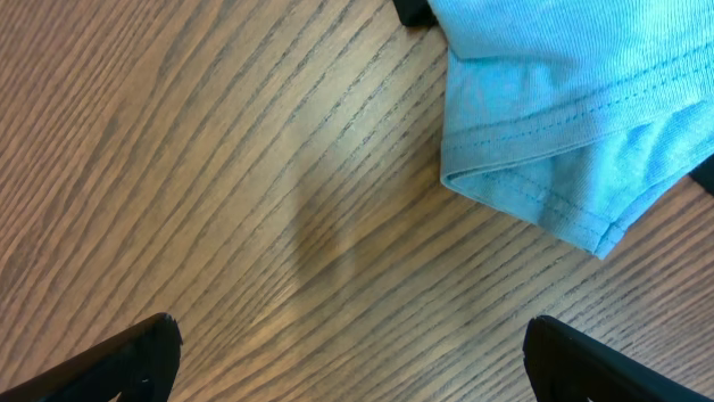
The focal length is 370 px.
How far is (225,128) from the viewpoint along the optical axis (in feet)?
0.548

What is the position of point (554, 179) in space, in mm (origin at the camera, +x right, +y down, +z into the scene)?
(77, -8, 144)

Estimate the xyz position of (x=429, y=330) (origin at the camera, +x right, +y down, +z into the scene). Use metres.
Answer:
(0.033, 0.060, 0.171)

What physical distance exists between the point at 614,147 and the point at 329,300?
5.23 inches

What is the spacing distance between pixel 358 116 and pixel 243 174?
2.35 inches

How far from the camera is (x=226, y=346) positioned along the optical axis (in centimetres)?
19.0

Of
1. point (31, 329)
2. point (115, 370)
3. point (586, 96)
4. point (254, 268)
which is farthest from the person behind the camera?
point (31, 329)

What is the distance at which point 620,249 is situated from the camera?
0.152m

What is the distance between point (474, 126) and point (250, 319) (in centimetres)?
13.9

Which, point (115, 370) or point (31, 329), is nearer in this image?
point (115, 370)

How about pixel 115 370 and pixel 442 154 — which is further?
pixel 442 154

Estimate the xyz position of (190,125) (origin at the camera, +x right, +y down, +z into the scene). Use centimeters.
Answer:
(-7.8, -3.5, 16.9)

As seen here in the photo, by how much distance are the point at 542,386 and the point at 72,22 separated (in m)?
0.233

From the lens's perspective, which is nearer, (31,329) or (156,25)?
(156,25)

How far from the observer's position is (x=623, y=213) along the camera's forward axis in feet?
0.469

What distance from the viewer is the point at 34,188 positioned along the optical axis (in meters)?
0.190

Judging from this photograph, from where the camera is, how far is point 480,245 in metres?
0.160

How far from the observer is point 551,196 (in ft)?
0.478

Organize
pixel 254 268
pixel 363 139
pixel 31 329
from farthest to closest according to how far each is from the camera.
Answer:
1. pixel 31 329
2. pixel 254 268
3. pixel 363 139

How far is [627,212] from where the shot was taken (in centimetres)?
14.3

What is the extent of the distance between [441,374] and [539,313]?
0.053 metres

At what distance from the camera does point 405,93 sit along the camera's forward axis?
152mm

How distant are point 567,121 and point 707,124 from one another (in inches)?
1.80
